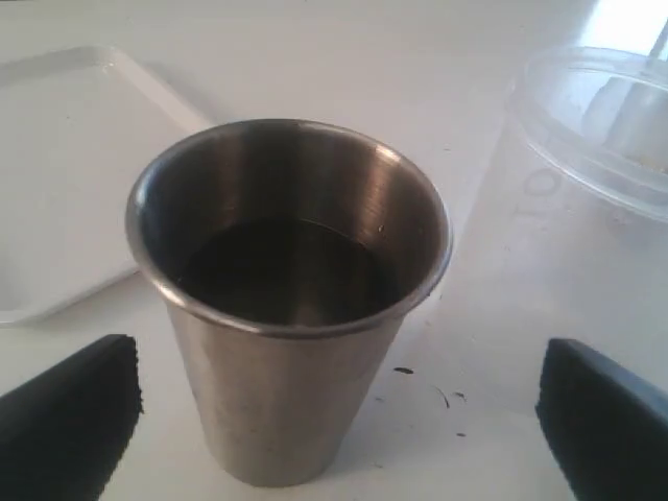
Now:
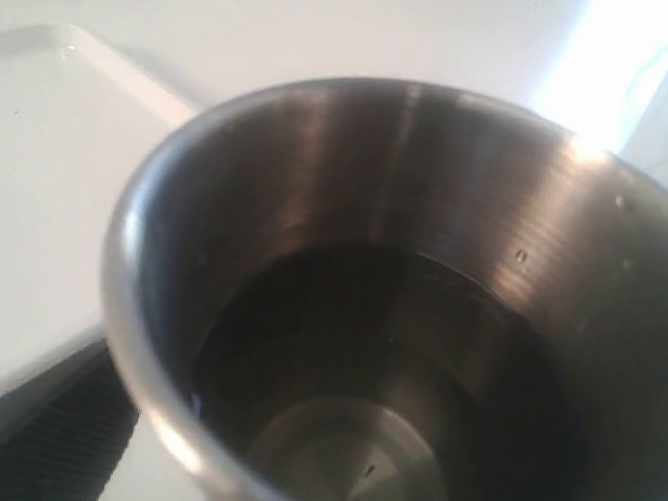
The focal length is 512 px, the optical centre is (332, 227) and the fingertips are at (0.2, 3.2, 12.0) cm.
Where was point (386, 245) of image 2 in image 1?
[290, 218]
